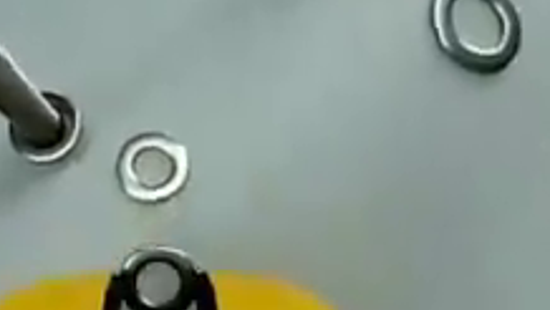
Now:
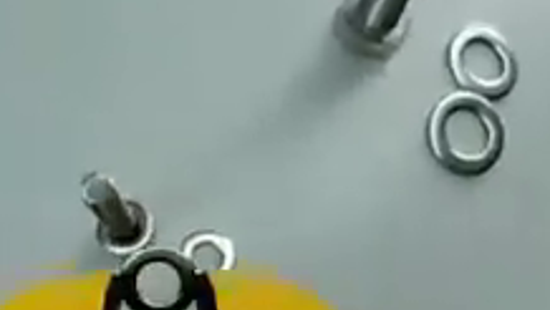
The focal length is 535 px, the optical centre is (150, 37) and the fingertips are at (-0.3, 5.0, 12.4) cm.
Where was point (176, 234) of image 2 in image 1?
[113, 138]
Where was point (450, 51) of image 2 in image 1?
out of view
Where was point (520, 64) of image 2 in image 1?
out of view
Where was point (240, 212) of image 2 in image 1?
[204, 110]
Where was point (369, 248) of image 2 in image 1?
[362, 155]
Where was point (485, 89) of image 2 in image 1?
out of view
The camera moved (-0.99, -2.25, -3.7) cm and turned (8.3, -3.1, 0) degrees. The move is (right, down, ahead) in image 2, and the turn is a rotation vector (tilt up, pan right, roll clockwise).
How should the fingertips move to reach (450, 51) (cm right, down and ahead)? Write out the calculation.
Match in image 1: out of view, so can't triangulate
Depth ≈ 20.9 cm
Right of the camera ≈ 13.2 cm
Down from the camera ≈ 0.6 cm
Offset = (right, down, depth) − fingertips = (13.2, 0.6, 20.9) − (-0.3, 5.0, 12.4) = (13.5, -4.4, 8.5) cm
Would the fingertips close on that exact spot? no
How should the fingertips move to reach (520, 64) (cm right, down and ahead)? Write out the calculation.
Match in image 1: out of view, so can't triangulate
Depth ≈ 20.3 cm
Right of the camera ≈ 17.1 cm
Down from the camera ≈ 1.3 cm
Offset = (right, down, depth) − fingertips = (17.1, 1.3, 20.3) − (-0.3, 5.0, 12.4) = (17.4, -3.7, 7.9) cm
Would the fingertips close on that exact spot? no
